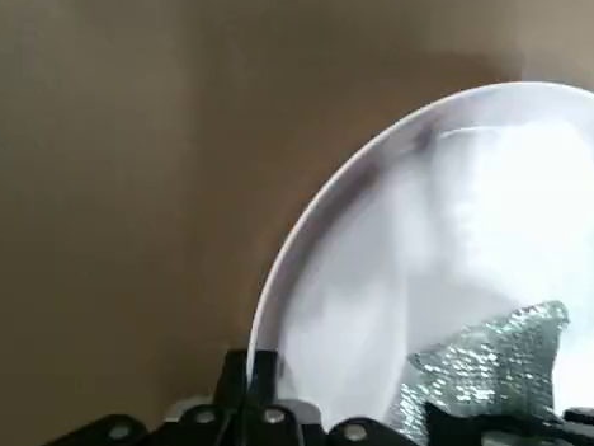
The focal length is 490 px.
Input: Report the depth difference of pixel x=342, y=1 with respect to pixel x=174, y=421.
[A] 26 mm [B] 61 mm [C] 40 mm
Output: C
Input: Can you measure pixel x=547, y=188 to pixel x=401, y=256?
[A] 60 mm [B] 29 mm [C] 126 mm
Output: A
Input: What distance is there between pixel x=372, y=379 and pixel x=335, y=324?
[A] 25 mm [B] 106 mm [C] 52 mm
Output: A
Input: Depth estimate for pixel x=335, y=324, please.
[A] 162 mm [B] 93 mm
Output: A
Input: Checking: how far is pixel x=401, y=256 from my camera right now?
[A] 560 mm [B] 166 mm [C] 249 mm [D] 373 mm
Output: B
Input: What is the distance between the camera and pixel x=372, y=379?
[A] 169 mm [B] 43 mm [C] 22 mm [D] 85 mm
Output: A
